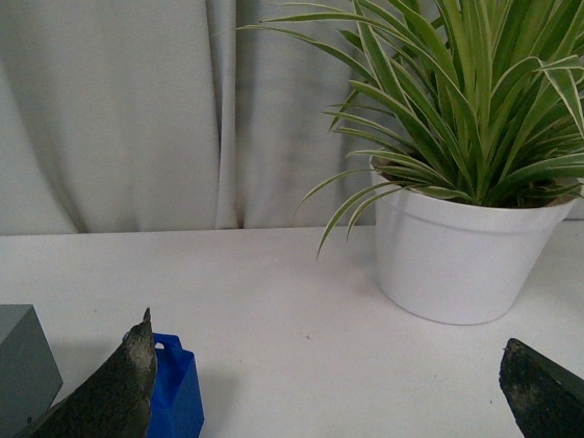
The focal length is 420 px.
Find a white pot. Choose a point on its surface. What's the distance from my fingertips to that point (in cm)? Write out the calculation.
Where the fingertips would meet: pixel (319, 347), depth ≈ 10.0 cm
White pot: pixel (463, 255), depth ≈ 34.5 cm
Ahead = object depth − fingertip depth = 34.5 − 10.0 = 24.5 cm
Right of the fingertips ≈ 14.0 cm
Down from the fingertips ≈ -2.2 cm
Straight-line distance = √(ahead² + right² + down²) = √(24.5² + 14.0² + (-2.2)²) = 28.3 cm
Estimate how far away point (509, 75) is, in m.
0.267
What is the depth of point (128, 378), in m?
0.083
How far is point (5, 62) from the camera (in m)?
0.411
